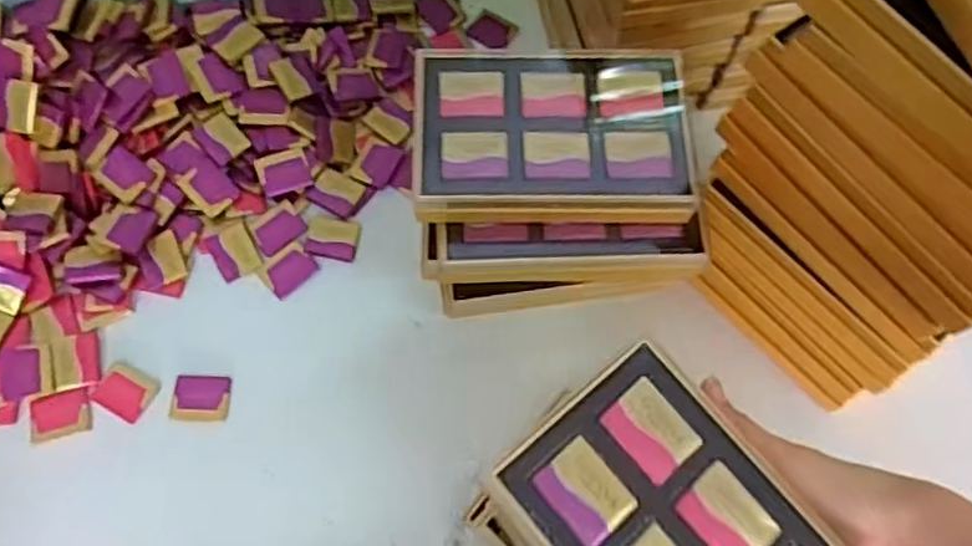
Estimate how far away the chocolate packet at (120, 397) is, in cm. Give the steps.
Edges: (102, 376), (149, 405)
Physical size ≈ 4.0 cm
Size in pixels = √((149 - 102)² + (405 - 376)²) = 55 px
Focal length ≈ 760 px
Distance = focal length × physical size / size in pixels = 760 × 4.0 / 55 = 55.3 cm
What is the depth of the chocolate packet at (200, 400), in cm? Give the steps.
Edges: (172, 397), (230, 397)
Physical size ≈ 4.2 cm
Size in pixels = 230 - 172 = 58 px
Distance = focal length × physical size / size in pixels = 760 × 4.2 / 58 = 55.0 cm
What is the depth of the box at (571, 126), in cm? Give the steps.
Edges: (412, 142), (693, 144)
Physical size ≈ 17.3 cm
Size in pixels = √((693 - 412)² + (144 - 142)²) = 281 px
Distance = focal length × physical size / size in pixels = 760 × 17.3 / 281 = 46.8 cm
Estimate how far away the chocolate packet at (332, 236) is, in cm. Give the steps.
Edges: (305, 234), (358, 245)
Physical size ≈ 4.3 cm
Size in pixels = √((358 - 305)² + (245 - 234)²) = 54 px
Distance = focal length × physical size / size in pixels = 760 × 4.3 / 54 = 60.5 cm
